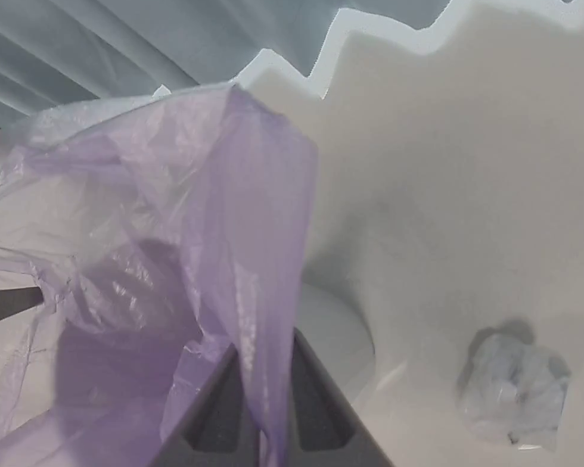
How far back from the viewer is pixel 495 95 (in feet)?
0.983

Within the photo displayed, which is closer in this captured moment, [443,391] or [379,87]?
[443,391]

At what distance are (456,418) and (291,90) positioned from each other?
469mm

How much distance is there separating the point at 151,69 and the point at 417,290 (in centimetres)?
49.9

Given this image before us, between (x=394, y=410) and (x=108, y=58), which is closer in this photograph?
(x=394, y=410)

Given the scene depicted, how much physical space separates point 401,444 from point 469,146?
328 millimetres

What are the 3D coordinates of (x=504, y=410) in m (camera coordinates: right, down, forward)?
(0.173, 0.152, 0.214)

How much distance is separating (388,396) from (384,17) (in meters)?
0.498

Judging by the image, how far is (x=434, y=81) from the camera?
33.9cm

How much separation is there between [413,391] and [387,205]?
0.204 m

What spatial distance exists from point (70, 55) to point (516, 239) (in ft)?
2.333

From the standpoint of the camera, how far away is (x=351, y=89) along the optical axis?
1.296 ft

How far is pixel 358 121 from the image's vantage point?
38.4 cm

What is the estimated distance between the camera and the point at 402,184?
13.65 inches

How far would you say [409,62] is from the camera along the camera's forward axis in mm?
358

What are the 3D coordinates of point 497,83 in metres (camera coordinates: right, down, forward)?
(0.248, -0.165, 0.299)

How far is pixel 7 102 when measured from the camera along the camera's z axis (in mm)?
539

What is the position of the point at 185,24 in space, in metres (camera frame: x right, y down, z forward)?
(-0.156, -0.300, 0.367)

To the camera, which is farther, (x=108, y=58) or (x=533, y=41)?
(x=108, y=58)

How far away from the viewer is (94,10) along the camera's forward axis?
11.60 inches

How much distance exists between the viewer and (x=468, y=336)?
11.37 inches
